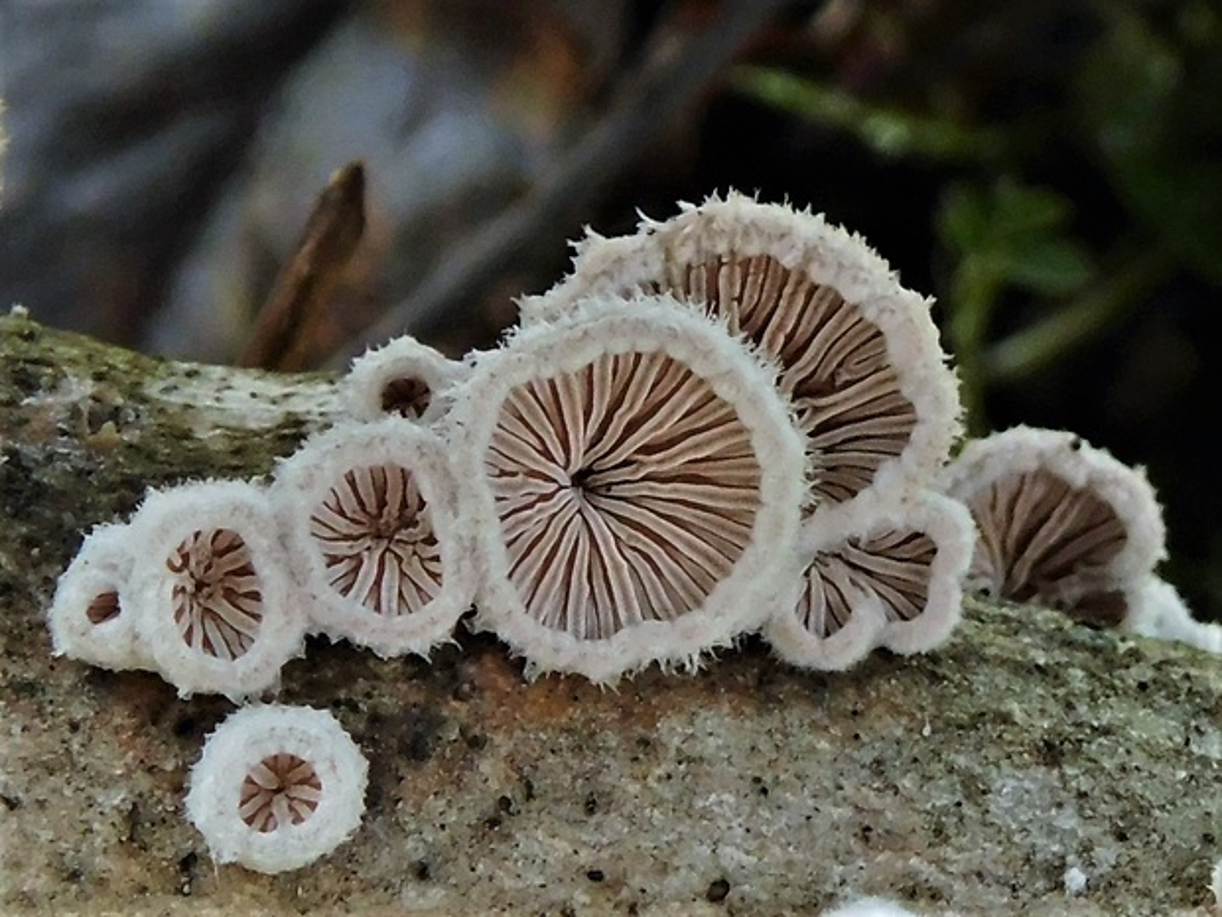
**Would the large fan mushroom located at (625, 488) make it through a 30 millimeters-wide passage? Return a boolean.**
true

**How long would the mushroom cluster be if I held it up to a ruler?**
37 millimeters

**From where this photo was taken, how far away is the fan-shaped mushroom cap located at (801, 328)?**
73 millimeters

